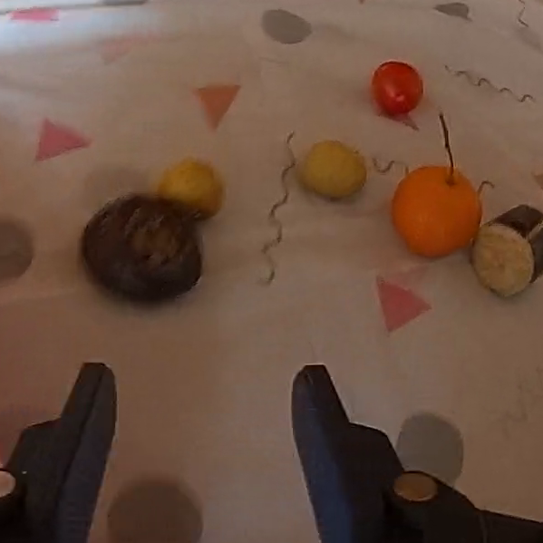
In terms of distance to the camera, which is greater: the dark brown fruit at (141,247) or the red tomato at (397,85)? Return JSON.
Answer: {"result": "red tomato"}
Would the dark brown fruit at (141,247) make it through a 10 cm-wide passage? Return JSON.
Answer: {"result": true}
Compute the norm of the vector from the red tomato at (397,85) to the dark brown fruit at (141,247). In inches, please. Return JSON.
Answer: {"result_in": 6.9}
